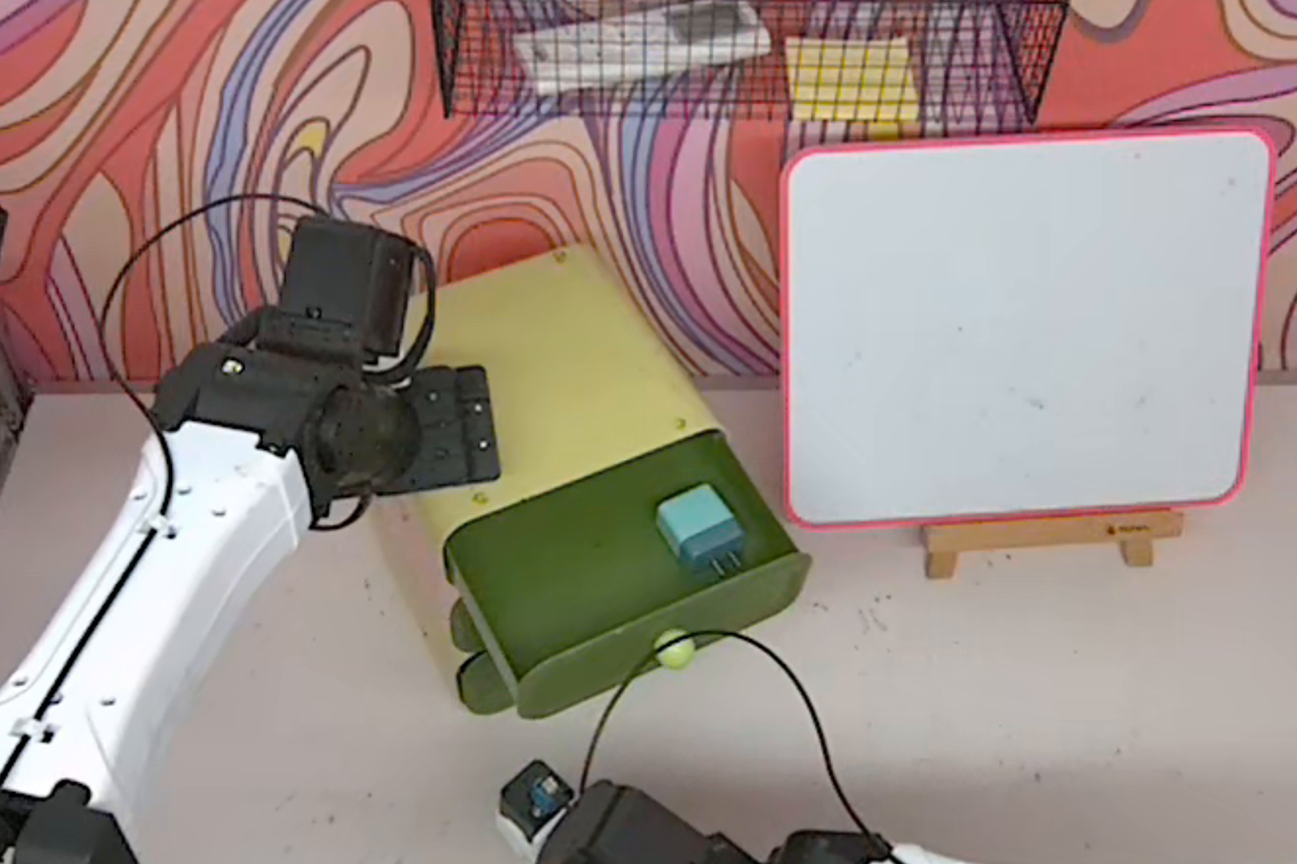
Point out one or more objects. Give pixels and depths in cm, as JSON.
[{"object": "yellow block in back basket", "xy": [886, 100], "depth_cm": 84.4}, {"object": "pink framed whiteboard", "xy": [978, 326], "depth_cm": 102.3}, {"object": "wooden whiteboard stand", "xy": [1139, 528], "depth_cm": 106.2}, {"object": "grey box in back basket", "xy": [653, 44], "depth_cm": 90.8}]
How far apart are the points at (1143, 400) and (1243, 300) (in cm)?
9.6
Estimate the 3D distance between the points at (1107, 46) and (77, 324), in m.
0.85
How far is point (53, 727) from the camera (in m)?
0.50
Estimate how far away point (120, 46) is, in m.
1.02
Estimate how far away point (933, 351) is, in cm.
102.7
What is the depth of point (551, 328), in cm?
95.9
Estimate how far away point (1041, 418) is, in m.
1.04
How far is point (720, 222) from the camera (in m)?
1.15
